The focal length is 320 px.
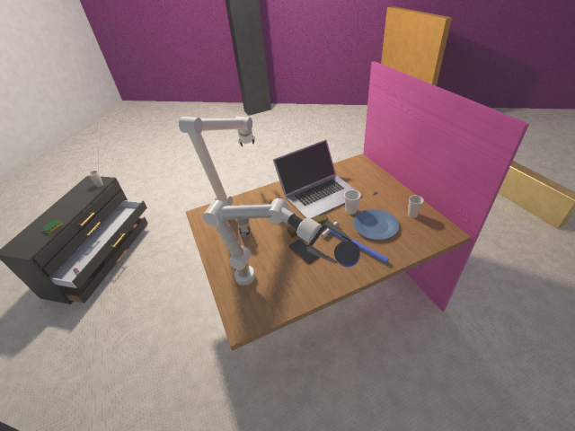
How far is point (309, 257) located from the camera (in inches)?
56.55

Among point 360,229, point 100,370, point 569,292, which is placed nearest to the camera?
point 360,229

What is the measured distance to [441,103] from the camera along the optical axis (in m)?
1.38

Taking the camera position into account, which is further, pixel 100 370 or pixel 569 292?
pixel 569 292

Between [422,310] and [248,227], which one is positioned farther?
[422,310]

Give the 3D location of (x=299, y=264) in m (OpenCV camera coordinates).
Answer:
(0.054, 0.217, 1.421)

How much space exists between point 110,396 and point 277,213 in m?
1.37

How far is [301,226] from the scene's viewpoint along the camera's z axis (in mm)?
1130

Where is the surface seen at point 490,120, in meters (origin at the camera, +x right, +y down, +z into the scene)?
(0.762, -0.357, 1.206)

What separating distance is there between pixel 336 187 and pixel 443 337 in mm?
1008

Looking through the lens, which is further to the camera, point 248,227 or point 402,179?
point 402,179

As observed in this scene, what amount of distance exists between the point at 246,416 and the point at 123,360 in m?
0.78

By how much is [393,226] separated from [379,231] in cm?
7.3

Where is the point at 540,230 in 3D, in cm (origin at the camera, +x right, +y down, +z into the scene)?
(179.4, 10.5, 227.4)

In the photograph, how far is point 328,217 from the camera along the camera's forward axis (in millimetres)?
1634

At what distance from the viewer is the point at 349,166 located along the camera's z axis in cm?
196.4

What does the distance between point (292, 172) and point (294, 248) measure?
0.48 m

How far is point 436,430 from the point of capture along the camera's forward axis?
4.716 ft

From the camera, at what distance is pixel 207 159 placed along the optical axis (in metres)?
1.40

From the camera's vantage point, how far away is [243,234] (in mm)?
1561

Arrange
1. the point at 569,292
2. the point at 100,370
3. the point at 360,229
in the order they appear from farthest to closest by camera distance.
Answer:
1. the point at 569,292
2. the point at 100,370
3. the point at 360,229

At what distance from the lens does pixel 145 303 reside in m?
2.06

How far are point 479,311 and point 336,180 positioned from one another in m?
1.12
